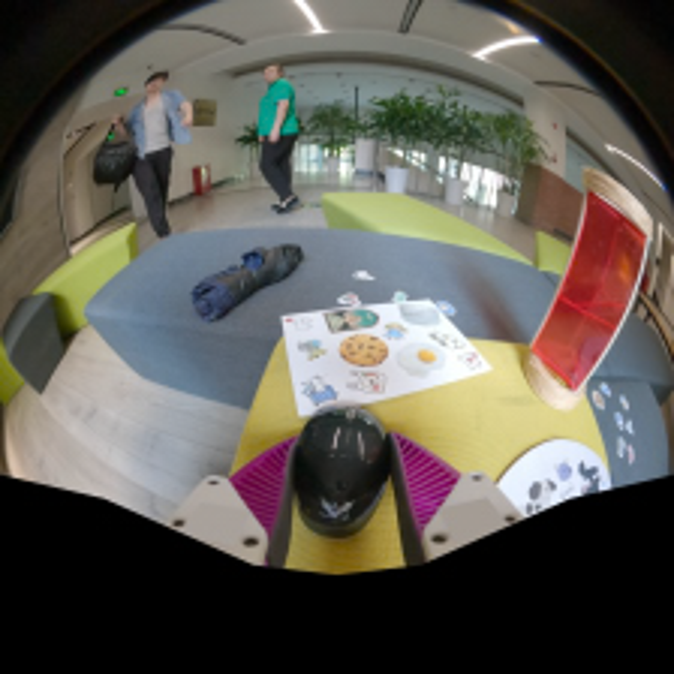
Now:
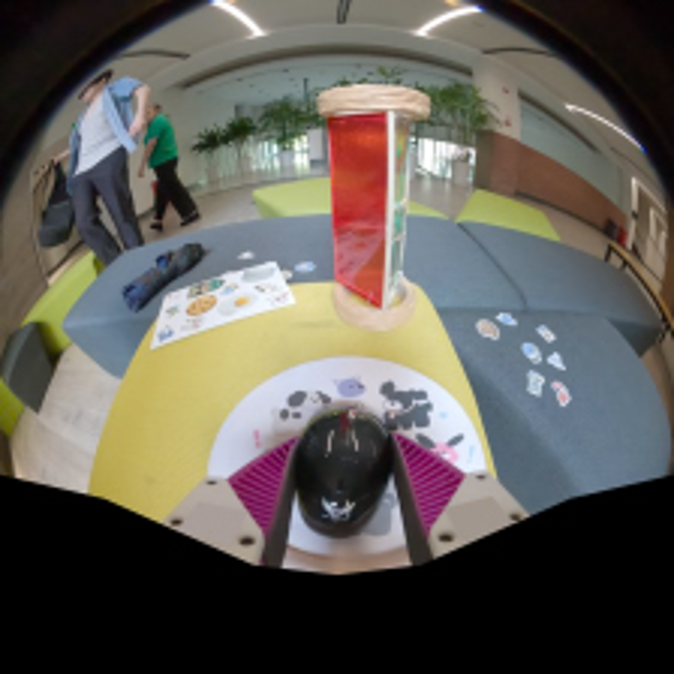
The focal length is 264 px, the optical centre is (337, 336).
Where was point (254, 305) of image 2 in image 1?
[446, 365]
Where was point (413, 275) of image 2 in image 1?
hidden
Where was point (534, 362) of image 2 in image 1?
[620, 429]
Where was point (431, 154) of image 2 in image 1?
[477, 181]
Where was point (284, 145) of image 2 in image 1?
[331, 151]
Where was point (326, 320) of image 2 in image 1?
[526, 396]
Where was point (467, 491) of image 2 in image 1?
on the gripper
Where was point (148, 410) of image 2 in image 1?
hidden
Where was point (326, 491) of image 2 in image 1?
on the gripper
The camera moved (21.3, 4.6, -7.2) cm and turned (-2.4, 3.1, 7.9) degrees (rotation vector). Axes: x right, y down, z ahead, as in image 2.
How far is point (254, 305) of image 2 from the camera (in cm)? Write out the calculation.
Same point in image 1: (446, 365)
Lens distortion: too large to triangulate
Depth by eye ~ 33.7 cm
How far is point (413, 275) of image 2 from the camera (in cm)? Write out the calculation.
Same point in image 1: hidden, so can't triangulate
Depth by eye ~ 48.0 cm
